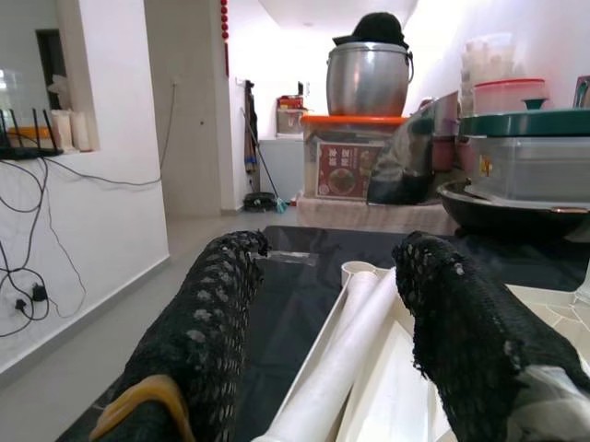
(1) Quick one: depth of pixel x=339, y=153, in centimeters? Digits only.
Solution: 114.9
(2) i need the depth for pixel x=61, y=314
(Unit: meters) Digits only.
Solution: 1.446
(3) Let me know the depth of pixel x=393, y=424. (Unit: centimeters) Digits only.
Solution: 29.4
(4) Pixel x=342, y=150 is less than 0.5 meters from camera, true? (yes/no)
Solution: No.
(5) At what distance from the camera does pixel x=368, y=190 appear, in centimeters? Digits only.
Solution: 114.3
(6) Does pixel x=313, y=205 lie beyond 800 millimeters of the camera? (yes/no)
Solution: Yes.
